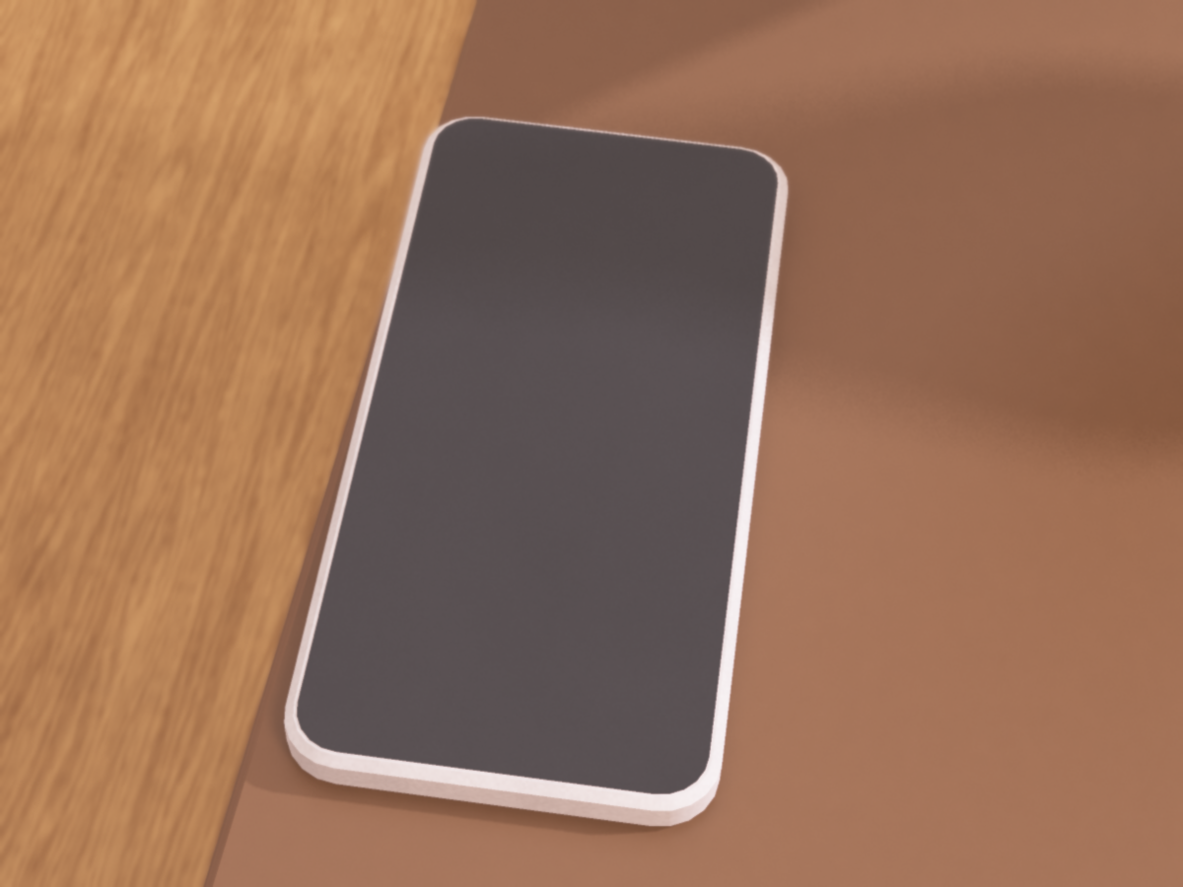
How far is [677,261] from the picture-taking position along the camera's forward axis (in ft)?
1.43

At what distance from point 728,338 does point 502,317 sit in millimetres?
41

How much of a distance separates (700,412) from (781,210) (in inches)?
2.04

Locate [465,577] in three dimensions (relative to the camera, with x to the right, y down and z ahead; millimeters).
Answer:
(-21, 22, 392)

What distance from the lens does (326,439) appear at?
156.9 centimetres

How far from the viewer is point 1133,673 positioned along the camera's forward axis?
39.4 centimetres

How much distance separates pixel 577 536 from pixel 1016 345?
95 mm

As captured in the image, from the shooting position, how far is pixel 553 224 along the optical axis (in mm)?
440

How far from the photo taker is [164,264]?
65.26 inches

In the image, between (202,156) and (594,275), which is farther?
(202,156)

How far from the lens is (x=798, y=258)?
0.45 m

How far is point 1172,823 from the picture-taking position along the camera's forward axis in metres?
0.38

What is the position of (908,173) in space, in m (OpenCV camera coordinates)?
(0.062, -0.052, 0.461)

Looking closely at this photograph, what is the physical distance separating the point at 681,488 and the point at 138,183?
135.7 cm

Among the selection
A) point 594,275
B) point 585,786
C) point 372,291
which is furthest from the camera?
point 372,291

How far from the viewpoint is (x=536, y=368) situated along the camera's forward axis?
0.42 meters

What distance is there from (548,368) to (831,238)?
6.7cm

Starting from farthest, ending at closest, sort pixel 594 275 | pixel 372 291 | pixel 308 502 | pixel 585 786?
1. pixel 372 291
2. pixel 308 502
3. pixel 594 275
4. pixel 585 786

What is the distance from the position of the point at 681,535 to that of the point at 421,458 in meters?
0.05

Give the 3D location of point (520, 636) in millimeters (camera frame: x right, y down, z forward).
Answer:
(-12, 31, 385)

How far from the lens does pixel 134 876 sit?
1374 millimetres

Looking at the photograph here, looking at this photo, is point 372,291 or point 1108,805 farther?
point 372,291

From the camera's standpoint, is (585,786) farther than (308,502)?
No
